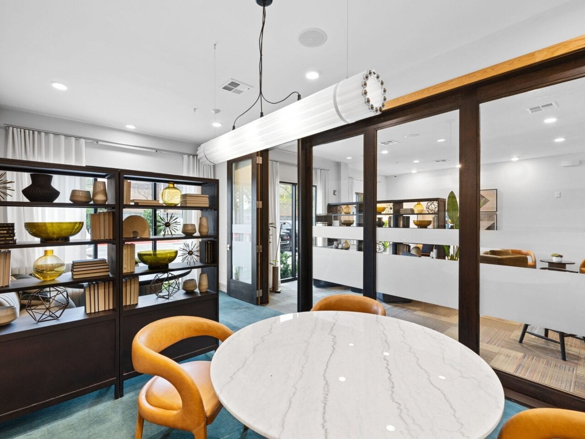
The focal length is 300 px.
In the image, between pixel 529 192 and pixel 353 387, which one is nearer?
pixel 353 387

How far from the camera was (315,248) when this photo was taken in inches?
145

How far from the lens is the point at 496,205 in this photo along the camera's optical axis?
7.40 ft

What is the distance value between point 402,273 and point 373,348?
1.60 meters

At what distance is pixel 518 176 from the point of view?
2.16m

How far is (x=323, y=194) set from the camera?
3588 millimetres

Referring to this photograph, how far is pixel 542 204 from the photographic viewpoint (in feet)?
6.75

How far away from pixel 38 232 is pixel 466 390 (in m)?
2.56

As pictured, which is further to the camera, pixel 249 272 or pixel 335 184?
pixel 249 272

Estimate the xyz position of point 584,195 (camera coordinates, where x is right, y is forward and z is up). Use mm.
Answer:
(1848, 1904, 152)

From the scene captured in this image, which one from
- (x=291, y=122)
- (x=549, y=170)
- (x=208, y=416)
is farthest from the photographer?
(x=549, y=170)

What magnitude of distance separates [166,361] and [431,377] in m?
1.07

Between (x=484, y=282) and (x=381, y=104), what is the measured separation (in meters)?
1.68

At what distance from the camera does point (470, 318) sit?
2346 mm

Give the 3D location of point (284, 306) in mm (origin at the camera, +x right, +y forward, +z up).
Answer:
(-117, 4499, -1309)

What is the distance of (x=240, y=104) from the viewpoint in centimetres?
349

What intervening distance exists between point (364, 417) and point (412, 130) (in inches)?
100

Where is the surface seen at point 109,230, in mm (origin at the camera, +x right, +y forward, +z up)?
(-1380, 2225, -84)

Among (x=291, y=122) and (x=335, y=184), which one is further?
(x=335, y=184)

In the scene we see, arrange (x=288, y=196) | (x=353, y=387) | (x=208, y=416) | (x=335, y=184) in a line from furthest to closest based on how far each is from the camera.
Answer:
(x=288, y=196), (x=335, y=184), (x=208, y=416), (x=353, y=387)

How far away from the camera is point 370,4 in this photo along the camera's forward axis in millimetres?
1854

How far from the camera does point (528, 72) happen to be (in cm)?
208

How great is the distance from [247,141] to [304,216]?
1765 millimetres
